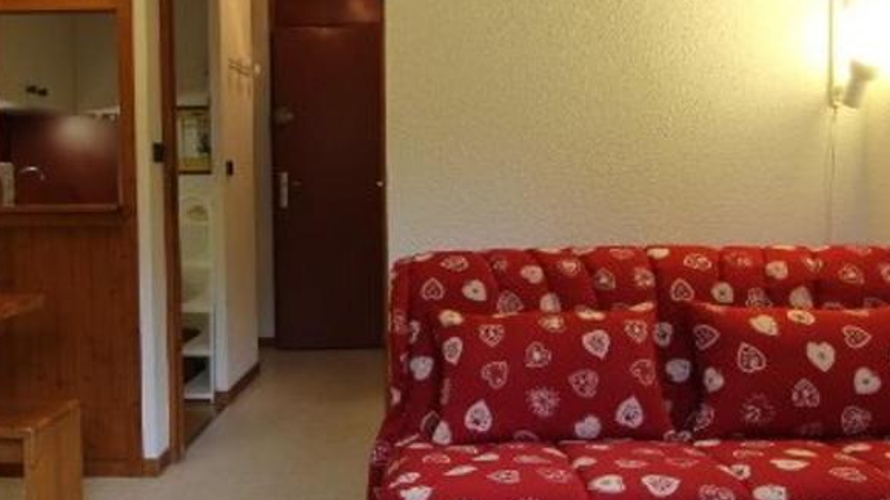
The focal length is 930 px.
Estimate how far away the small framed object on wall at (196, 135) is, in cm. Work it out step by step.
Opposite edges: (194, 105), (194, 173)
Physical size ≈ 32.0 cm
Size in pixels = 173 - 105 = 68 px
Depth = focal length * physical size / size in pixels = 930 * 32.0 / 68 = 437.6 cm
